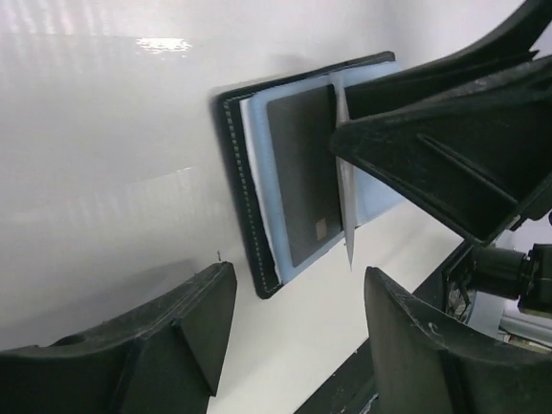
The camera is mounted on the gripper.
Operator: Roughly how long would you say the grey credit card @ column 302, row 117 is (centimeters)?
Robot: 8.4 centimeters.
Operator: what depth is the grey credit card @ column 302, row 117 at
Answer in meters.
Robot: About 0.187 meters from the camera.
